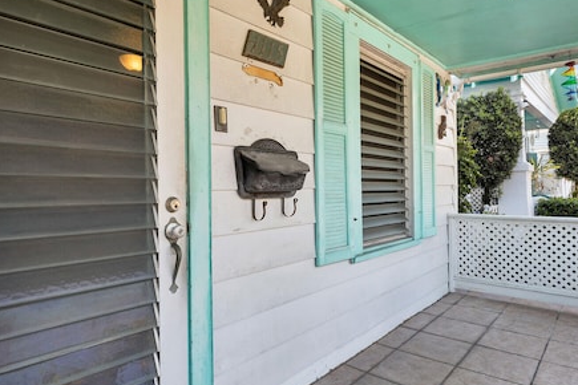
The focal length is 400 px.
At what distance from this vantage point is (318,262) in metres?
2.34

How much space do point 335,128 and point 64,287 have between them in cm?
165

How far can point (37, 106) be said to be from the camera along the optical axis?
1.28 m

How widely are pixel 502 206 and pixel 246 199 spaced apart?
633cm

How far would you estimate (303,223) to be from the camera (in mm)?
2255

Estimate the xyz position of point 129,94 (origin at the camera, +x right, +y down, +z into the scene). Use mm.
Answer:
(-586, -365, 1497)

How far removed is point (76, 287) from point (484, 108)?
668cm

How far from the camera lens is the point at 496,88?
6898 millimetres

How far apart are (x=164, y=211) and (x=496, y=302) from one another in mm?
3462

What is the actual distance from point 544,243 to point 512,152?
3152 millimetres

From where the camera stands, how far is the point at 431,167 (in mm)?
3621

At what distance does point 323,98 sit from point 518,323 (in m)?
2.51

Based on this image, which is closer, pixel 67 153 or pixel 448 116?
pixel 67 153

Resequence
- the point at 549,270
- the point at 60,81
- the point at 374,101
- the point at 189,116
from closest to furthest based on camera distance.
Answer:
the point at 60,81 → the point at 189,116 → the point at 374,101 → the point at 549,270

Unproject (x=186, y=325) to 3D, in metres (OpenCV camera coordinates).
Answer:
(-0.41, 0.54, 1.68)

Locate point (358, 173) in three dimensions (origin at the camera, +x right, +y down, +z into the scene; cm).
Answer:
(47, -13, 261)

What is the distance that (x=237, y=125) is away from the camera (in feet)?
6.26

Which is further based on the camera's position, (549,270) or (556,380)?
(549,270)

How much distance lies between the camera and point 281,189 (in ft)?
6.68

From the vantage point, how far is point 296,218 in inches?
87.1

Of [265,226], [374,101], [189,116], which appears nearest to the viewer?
[189,116]

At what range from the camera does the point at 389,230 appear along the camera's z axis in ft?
10.4

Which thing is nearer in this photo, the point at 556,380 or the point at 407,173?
the point at 556,380
